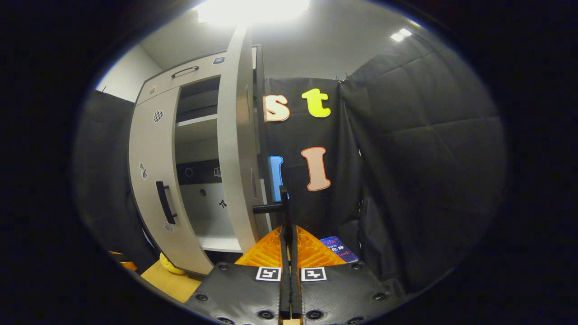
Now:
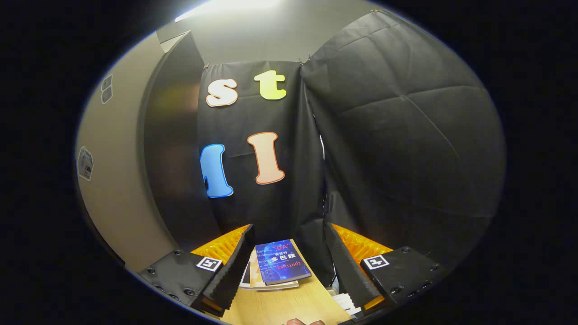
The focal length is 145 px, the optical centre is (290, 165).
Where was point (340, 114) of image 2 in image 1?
[379, 135]
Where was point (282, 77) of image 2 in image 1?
[326, 96]
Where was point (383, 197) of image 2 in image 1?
[409, 200]
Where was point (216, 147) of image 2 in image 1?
[276, 159]
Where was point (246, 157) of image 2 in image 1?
[299, 168]
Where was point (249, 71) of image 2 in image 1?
[296, 87]
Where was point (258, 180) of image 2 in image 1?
[309, 188]
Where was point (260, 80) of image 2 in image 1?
[307, 97]
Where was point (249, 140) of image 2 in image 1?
[303, 153]
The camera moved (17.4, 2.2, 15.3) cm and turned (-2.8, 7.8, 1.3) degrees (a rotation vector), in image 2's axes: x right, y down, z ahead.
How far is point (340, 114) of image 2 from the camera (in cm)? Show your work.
In image 1: (379, 135)
Lens distortion: too large to triangulate
Depth by eye ≈ 57.7 cm
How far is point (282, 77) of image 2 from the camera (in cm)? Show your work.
In image 1: (326, 96)
Lens distortion: too large to triangulate
Depth by eye ≈ 80.4 cm
